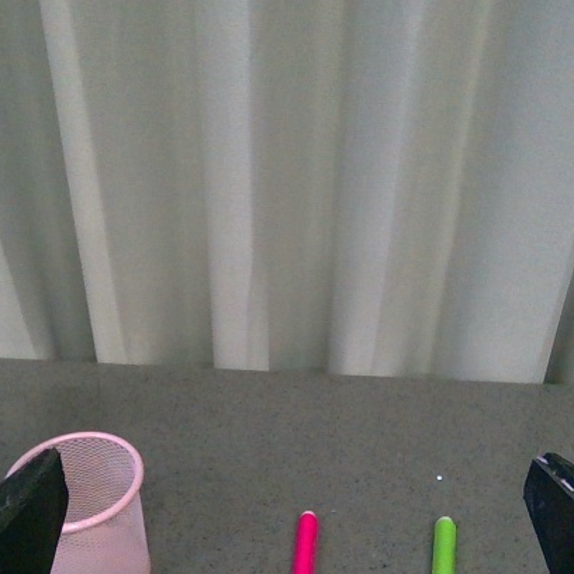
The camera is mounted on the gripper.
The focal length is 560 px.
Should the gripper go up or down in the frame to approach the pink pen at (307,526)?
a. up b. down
b
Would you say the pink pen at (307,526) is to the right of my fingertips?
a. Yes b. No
a
